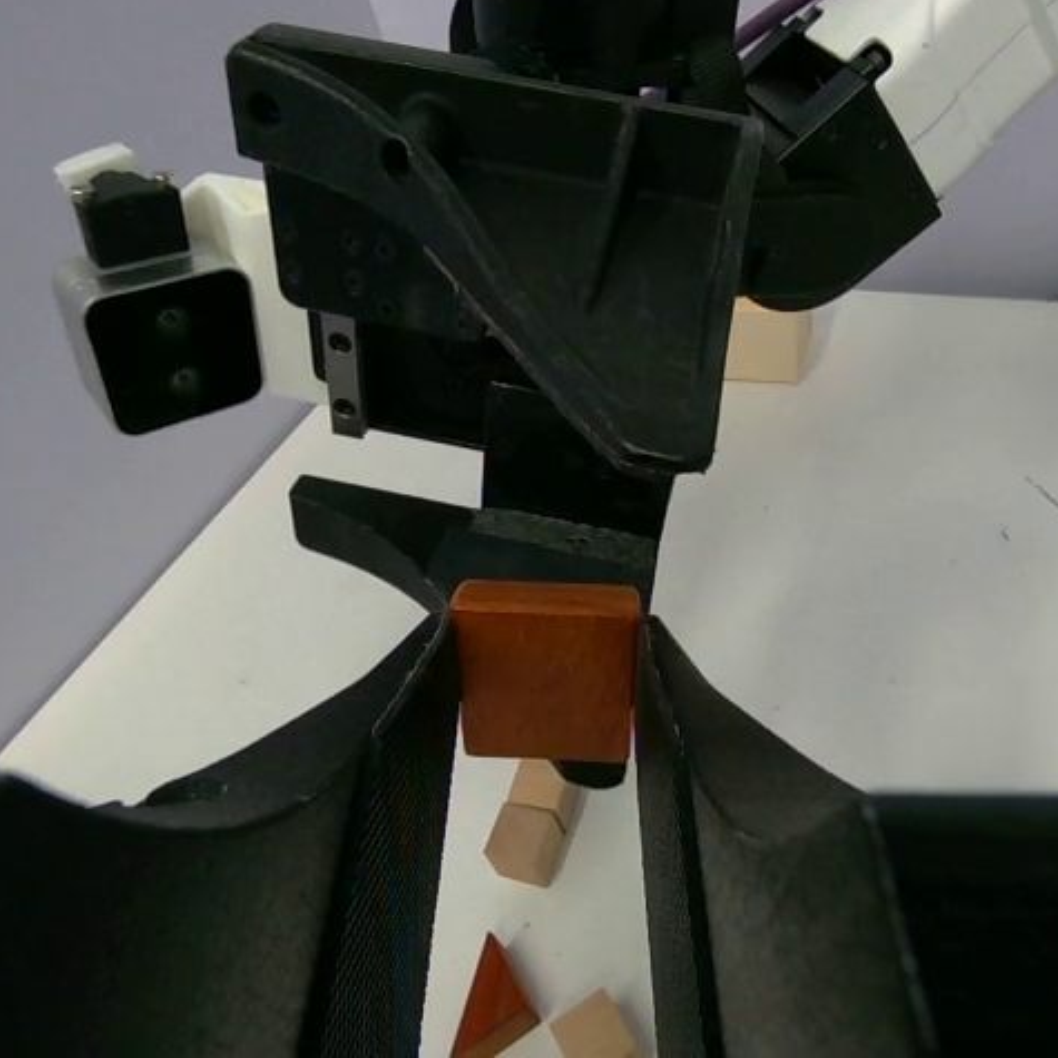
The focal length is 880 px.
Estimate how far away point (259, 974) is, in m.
0.061
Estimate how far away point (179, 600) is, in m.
0.688
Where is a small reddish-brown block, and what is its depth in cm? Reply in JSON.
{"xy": [546, 647], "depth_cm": 14.2}
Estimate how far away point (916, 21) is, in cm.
24.7
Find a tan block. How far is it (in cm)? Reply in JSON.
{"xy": [526, 840], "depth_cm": 46.0}
